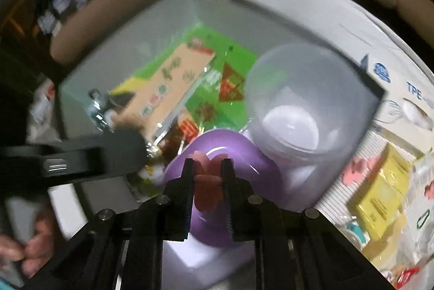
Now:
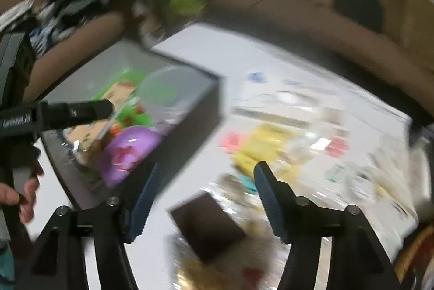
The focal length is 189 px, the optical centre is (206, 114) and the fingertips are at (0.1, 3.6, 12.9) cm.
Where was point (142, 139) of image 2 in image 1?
[235, 152]
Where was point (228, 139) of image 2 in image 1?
[351, 164]
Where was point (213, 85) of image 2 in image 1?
[376, 103]
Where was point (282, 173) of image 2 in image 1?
[392, 224]
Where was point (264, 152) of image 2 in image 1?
[390, 201]
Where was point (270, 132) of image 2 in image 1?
[395, 167]
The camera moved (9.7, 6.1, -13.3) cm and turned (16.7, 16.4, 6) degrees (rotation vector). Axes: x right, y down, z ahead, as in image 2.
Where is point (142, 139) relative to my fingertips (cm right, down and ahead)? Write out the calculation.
Match in image 1: (235, 152)
Lens distortion: small
Without the rotation = (235, 152) rotated by (-16.7, -16.4, -6) degrees = (188, 214)
Parallax in y = 214 - 139 = 75 px
Pixels from centre = 214 - 114 = 100 px
Depth = (focal length * move down - pixels from centre * move ahead) / parallax = (189 * 6.1 - 100 * (-13.3)) / 75 = (1152.9 - (-1330)) / 75 = 2482.9 / 75 = 33.1 cm
Right of the camera ≈ -11.8 cm
Down from the camera ≈ 4.7 cm
Offset = (right, down, depth) - fingertips = (-11.8, 4.7, 33.1) - (0.1, 3.6, 12.9) = (-11.9, 1.1, 20.2) cm
If I closed now, would that point be between the fingertips? no
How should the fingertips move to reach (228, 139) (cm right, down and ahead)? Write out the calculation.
Match in image 1: (351, 164)
Lens distortion: too large to triangulate
Estimated depth ≈ 34.7 cm
Right of the camera = (x - centre x) * depth / focal length = (228 - 206) * 34.7 / 189 = 4.0 cm
Down from the camera = (y - centre y) * depth / focal length = (139 - 114) * 34.7 / 189 = 4.6 cm
Offset = (right, down, depth) - fingertips = (4.0, 4.6, 34.7) - (0.1, 3.6, 12.9) = (3.9, 1.0, 21.8) cm
If I closed now, would that point be between the fingertips? no
